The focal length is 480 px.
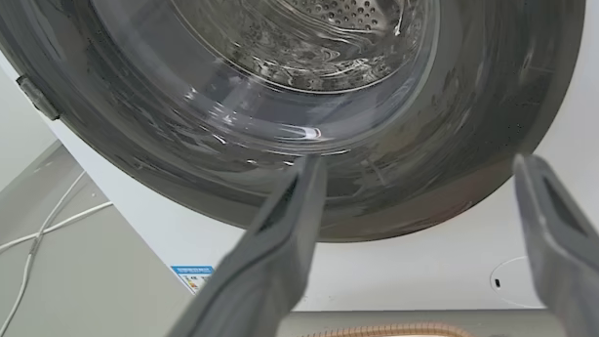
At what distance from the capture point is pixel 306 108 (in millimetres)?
499

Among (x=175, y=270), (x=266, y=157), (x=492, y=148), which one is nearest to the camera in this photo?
(x=492, y=148)

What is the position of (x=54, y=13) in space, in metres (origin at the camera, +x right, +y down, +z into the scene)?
(-0.208, -0.135, 0.462)

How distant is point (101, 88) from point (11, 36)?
83 mm

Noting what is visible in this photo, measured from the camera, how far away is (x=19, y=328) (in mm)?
1032

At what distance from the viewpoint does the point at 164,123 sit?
514mm

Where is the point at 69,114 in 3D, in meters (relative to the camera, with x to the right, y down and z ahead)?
(-0.217, -0.053, 0.522)

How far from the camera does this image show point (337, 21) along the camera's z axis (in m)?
0.452

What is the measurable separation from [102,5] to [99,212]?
0.869m

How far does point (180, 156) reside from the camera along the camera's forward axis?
52.5 cm

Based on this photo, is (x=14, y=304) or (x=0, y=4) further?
(x=14, y=304)

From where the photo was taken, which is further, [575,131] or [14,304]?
[14,304]

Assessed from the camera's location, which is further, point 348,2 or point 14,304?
point 14,304

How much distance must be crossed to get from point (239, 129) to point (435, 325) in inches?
11.13

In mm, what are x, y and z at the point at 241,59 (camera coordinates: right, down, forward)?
(-57, -111, 508)

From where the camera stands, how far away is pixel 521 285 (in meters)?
0.547

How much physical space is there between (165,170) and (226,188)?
65 millimetres

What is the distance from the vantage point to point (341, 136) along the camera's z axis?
473 mm

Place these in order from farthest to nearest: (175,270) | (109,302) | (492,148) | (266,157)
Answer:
(109,302)
(175,270)
(266,157)
(492,148)

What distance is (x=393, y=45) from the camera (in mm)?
433

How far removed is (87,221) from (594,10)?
1173 millimetres

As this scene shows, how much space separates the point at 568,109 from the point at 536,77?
0.260ft

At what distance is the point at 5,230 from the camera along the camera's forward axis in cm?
135.3
